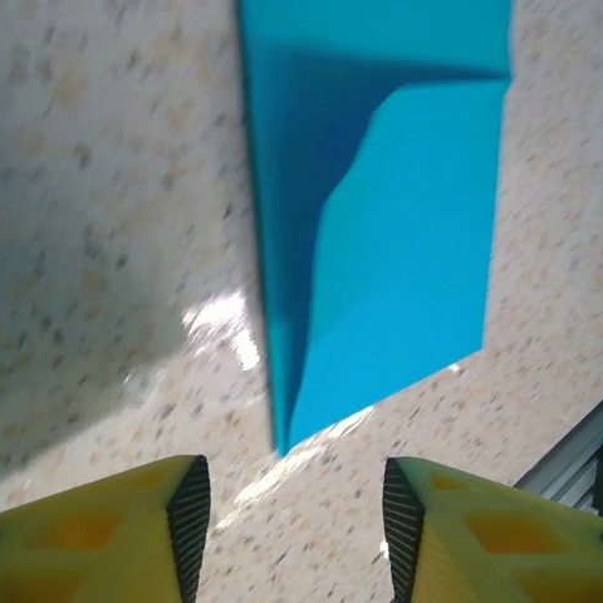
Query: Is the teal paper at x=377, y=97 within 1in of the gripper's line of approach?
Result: no
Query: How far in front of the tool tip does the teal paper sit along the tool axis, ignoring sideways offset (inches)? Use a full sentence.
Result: The axial distance from the jaws to the teal paper is 2.8in.
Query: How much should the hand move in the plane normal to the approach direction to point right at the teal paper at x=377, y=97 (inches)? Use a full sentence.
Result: To center the teal paper at x=377, y=97 on the tool axis, the gripper moves 0.8in to the right and 2.5in up.
